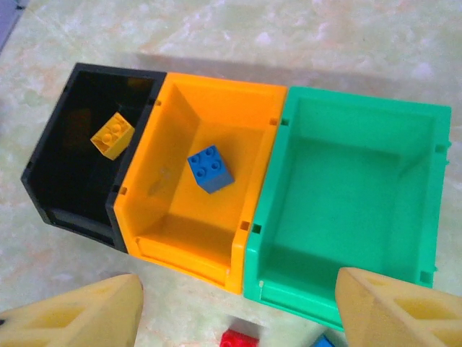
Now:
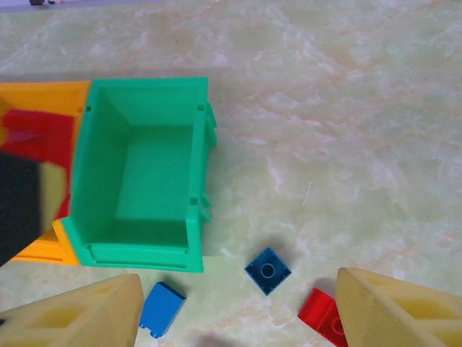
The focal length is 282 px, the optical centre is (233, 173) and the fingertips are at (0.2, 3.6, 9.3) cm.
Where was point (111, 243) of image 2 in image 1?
[283, 285]
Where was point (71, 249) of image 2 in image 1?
[240, 279]
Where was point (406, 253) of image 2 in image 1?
out of view
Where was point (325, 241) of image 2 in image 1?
out of view
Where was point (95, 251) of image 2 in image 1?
[265, 289]
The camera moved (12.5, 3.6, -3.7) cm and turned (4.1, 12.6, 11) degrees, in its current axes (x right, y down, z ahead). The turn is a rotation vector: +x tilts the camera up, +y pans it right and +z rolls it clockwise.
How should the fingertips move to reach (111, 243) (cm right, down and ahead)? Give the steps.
In image 1: (283, 285)
Lens distortion: small
Corrected for the turn = (283, 285) rotated by (-4.1, -12.6, -11) degrees = (244, 300)
Disparity in x = 244 − 111 = 133 px
Pixels from centre = 244 − 233 = 11 px
Depth = (focal length × move right − pixels from centre × move ahead) ÷ disparity = (282 × 12.5 − 11 × (-3.7)) ÷ 133 = (3525 − (-40.7)) ÷ 133 = 3565.7 ÷ 133 = 26.8 cm
Right of the camera = (x − centre x) × depth ÷ focal length = (111 − 233) × 26.8 ÷ 282 = -11.6 cm
Down from the camera = (y − centre y) × depth ÷ focal length = (243 − 173) × 26.8 ÷ 282 = 6.7 cm
Offset = (right, down, depth) − fingertips = (-11.6, 6.7, 26.8) − (0.2, 3.6, 9.3) = (-11.8, 3.1, 17.5) cm
Between the fingers? no
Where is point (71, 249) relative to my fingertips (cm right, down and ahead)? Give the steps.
In image 1: (240, 279)
Lens distortion: small
Corrected for the turn = (240, 279) rotated by (-4.1, -12.6, -11) degrees = (200, 307)
Disparity in x = 200 − 71 = 129 px
Pixels from centre = 200 − 233 = -33 px
Depth = (focal length × move right − pixels from centre × move ahead) ÷ disparity = (282 × 12.5 − (-33) × (-3.7)) ÷ 129 = (3525 − 122.1) ÷ 129 = 3402.9 ÷ 129 = 26.4 cm
Right of the camera ≈ -15.3 cm
Down from the camera ≈ 7.2 cm
Offset = (right, down, depth) − fingertips = (-15.3, 7.2, 26.4) − (0.2, 3.6, 9.3) = (-15.5, 3.6, 17.1) cm
Between the fingers? no
